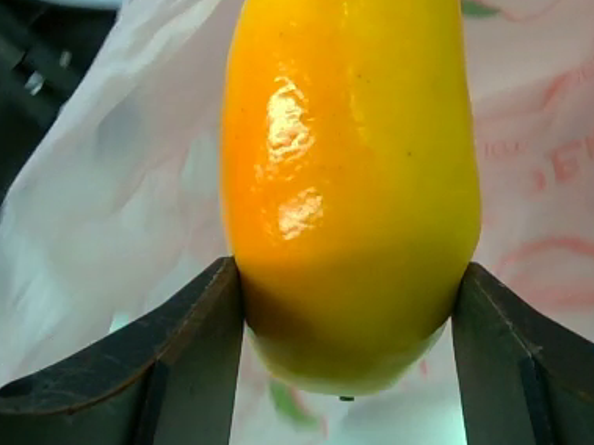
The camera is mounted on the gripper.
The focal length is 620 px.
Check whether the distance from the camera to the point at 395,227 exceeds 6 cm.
yes
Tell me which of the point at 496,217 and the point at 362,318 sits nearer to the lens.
point at 362,318
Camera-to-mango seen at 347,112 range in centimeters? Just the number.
12.0
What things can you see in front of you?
orange-yellow fruit, whitish plastic bag with red print, black gripper fingers
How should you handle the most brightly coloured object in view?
gently, so it doesn't bruise
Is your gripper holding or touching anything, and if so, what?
Yes, my gripper's fingers are around the lower end of a smooth orange-yellow fruit.
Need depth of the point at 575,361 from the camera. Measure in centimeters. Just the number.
8.2
